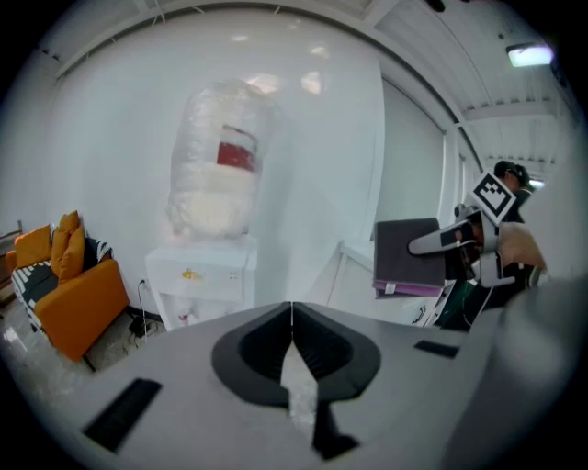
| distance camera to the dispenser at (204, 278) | 28 cm |
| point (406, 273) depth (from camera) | 19 cm |
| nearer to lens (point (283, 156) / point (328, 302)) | point (283, 156) |
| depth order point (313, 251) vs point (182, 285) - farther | point (313, 251) |
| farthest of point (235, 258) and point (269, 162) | point (269, 162) |
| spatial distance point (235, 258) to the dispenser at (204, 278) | 9 cm |
